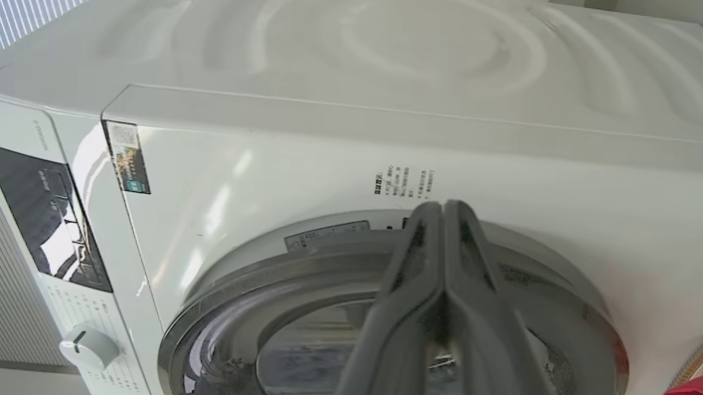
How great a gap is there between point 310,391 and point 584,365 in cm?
31.6

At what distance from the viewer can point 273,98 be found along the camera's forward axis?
432mm

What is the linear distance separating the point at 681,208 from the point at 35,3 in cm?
159.4

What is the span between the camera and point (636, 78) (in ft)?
1.686

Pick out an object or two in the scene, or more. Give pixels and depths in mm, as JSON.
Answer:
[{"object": "machine", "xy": [439, 69], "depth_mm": 500}]

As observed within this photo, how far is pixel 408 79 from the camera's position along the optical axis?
477mm

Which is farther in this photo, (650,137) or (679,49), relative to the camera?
(679,49)

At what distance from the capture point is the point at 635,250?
1.343 ft

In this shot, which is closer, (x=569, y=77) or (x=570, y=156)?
(x=570, y=156)

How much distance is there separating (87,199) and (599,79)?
513 millimetres

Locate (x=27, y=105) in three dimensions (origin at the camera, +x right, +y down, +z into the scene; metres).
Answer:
(-0.245, -0.070, 0.406)

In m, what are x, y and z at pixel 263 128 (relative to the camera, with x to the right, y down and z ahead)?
(-0.068, -0.054, 0.396)

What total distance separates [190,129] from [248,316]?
17.2 centimetres

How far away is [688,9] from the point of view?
2.450 feet

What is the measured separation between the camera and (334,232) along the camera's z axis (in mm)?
425

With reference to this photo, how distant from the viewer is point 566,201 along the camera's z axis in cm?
38.7

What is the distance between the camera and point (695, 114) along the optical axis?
43.9cm
